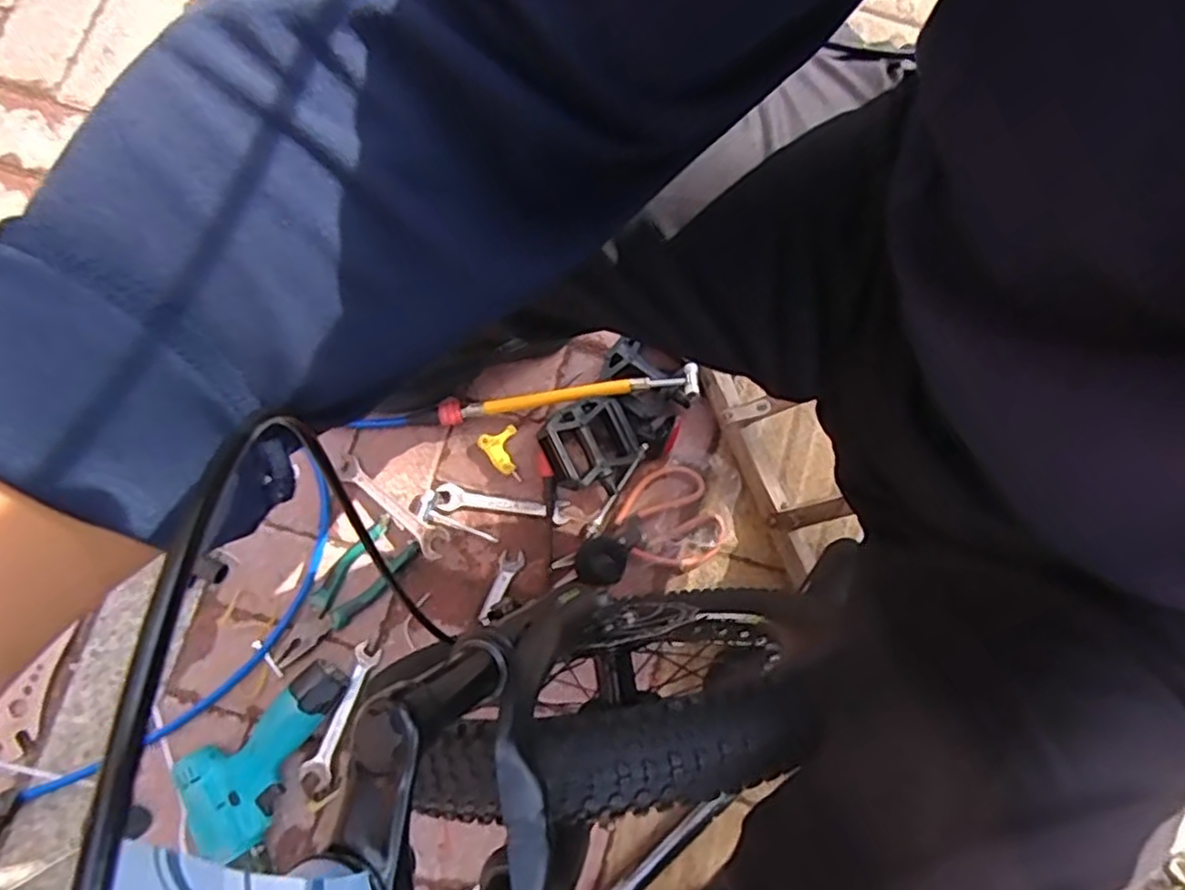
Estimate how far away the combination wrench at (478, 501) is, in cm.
81.9
